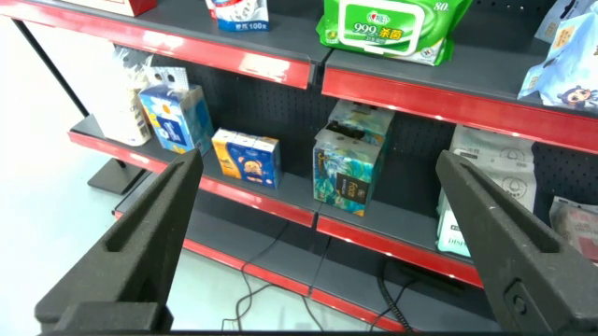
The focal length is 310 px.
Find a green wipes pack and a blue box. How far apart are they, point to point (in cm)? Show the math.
Green wipes pack: at (397, 29), depth ≈ 41.7 cm
Blue box: at (175, 107), depth ≈ 72.6 cm
Difference across the image ≈ 43.4 cm
Depth difference = 72.6 − 41.7 = 30.9 cm
Total distance = √(difference across the image² + depth difference²) = √(43.4² + 30.9²) = 53.3 cm
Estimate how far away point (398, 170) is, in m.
0.82
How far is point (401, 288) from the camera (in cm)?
95.6
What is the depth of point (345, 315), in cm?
106.1
